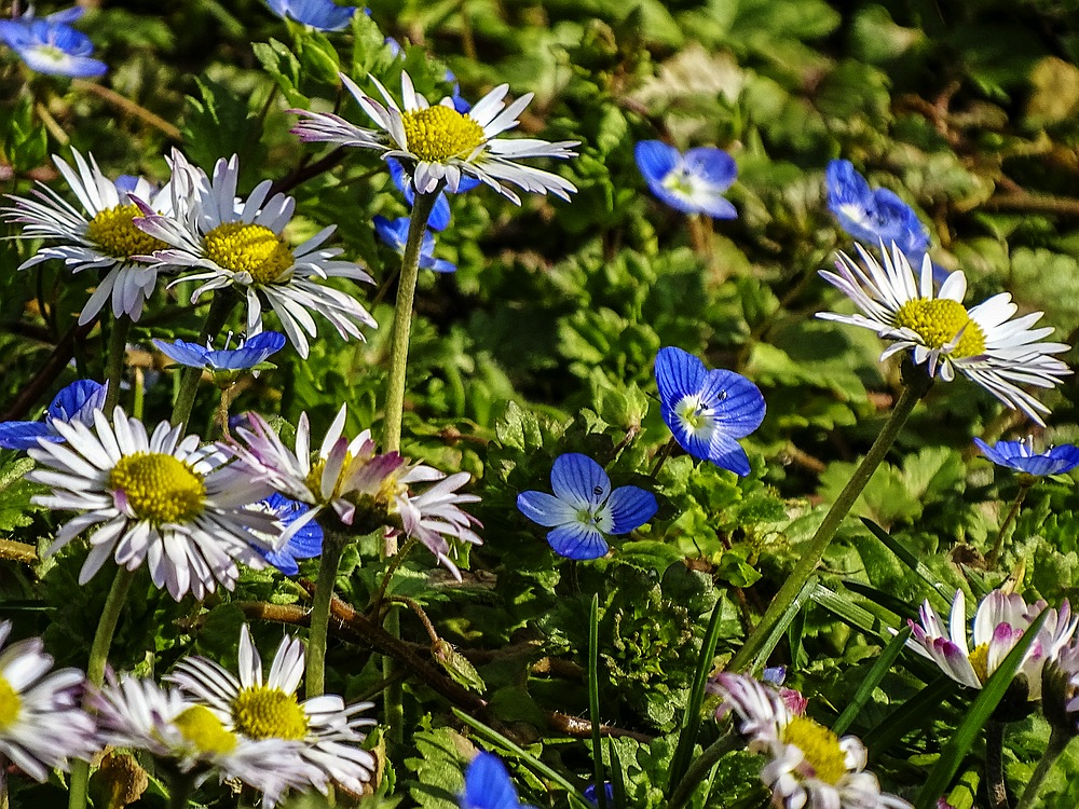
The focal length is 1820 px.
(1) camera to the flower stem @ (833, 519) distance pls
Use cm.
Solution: 14.5 cm
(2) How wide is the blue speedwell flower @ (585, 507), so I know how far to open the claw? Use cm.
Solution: 1.1 cm
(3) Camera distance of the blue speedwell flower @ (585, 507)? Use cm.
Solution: 14.9 cm
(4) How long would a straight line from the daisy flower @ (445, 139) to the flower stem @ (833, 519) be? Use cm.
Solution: 4.3 cm
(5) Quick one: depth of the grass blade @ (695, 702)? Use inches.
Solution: 5.2 in
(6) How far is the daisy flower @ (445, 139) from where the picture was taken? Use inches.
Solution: 5.8 in
